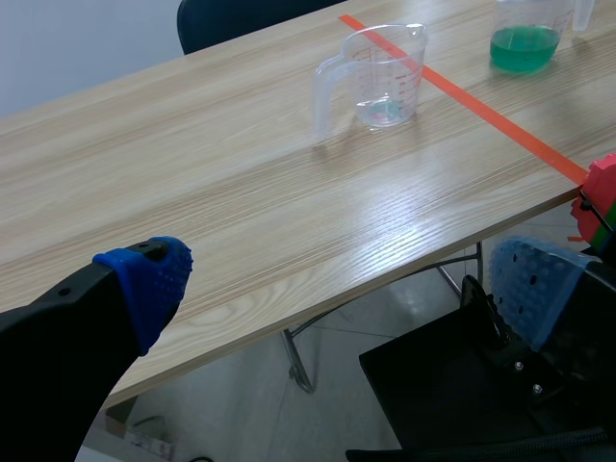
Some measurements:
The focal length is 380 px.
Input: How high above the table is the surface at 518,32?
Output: It's 1.9 inches up.
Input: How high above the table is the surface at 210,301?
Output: It's 0.0 inches up.
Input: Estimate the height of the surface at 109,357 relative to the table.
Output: It's 7.6 inches up.
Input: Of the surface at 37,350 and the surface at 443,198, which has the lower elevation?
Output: It's the surface at 443,198.
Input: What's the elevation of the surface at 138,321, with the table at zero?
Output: It's 7.5 inches up.
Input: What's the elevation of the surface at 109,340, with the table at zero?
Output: Its height is 7.7 inches.
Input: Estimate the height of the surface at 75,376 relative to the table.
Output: It's 7.9 inches up.
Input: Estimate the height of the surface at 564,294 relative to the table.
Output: It's 7.2 inches up.
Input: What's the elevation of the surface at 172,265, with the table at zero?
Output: It's 7.5 inches up.
